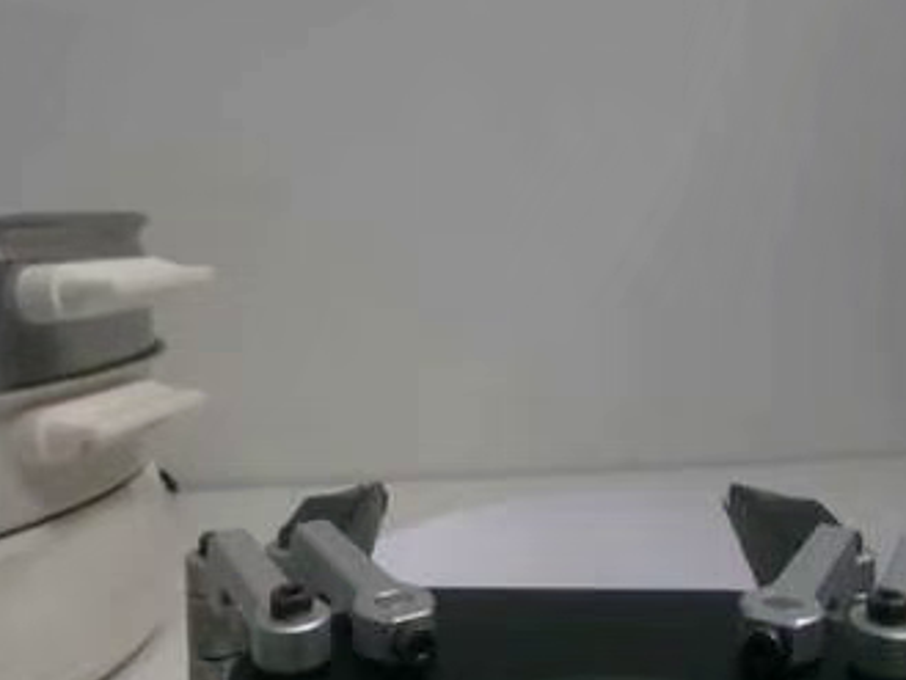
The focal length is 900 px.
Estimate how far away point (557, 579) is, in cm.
49.0
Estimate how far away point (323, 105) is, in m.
0.70
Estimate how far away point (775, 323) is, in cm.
68.1
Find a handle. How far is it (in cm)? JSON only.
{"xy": [61, 290], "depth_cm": 37.4}
